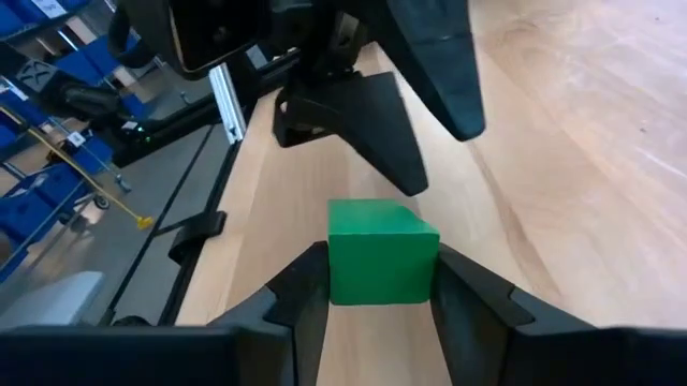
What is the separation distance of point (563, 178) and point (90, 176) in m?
3.387

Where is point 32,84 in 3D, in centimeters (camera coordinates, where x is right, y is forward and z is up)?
(-42.0, 46.6, 14.8)

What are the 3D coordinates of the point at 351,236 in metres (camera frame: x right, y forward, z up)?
(0.002, 0.090, -0.011)

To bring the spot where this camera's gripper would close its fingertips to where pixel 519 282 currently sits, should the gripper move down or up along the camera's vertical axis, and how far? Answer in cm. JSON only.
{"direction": "down", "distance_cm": 2.1}

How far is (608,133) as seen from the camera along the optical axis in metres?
0.188

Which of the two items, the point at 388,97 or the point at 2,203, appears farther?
the point at 2,203

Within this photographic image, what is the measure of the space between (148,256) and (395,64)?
2.251 metres

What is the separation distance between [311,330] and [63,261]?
3201mm

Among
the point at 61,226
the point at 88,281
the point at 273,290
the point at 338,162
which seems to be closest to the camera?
the point at 273,290

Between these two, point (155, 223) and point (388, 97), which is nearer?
point (388, 97)

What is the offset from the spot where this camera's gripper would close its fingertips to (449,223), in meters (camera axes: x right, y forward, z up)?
(0.047, 0.085, 0.002)

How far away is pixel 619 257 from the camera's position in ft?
0.467

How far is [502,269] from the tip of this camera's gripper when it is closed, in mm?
83

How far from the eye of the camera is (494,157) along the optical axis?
214mm

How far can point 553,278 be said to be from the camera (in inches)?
5.84

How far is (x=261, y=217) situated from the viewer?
0.283 meters

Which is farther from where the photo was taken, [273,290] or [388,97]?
[388,97]

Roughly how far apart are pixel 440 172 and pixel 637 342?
194 millimetres

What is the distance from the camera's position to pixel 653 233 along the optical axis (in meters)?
0.143

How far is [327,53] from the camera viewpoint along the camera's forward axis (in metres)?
0.164

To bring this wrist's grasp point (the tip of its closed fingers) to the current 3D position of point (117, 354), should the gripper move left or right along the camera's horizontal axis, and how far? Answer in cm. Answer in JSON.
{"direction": "left", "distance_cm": 3.5}

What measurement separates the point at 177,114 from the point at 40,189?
2.830 metres

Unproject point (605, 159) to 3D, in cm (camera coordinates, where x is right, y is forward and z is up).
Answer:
(13.3, 17.7, 1.8)

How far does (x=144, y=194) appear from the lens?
270.9cm

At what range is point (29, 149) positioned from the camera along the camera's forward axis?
9.176ft

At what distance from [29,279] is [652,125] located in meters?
3.474

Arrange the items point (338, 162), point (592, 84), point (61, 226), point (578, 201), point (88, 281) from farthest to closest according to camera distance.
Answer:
point (61, 226) > point (88, 281) > point (338, 162) > point (592, 84) > point (578, 201)
